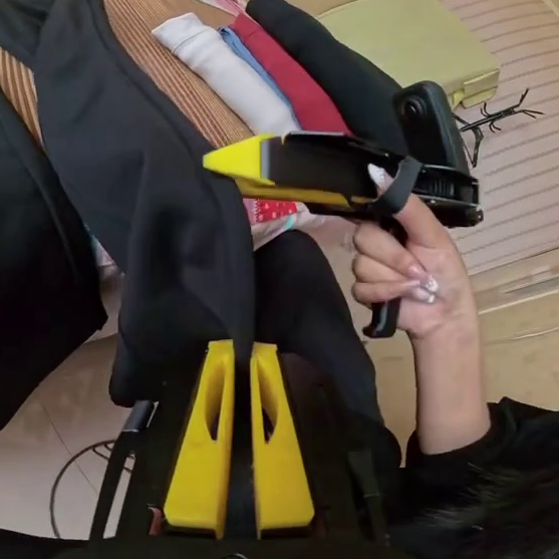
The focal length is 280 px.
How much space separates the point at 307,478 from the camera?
61 mm

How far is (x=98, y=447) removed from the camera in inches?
21.78

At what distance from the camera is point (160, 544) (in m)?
0.035

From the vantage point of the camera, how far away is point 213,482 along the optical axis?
57 mm

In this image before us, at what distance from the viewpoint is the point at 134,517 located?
4.4 cm

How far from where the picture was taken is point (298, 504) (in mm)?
54

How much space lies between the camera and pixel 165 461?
60 mm
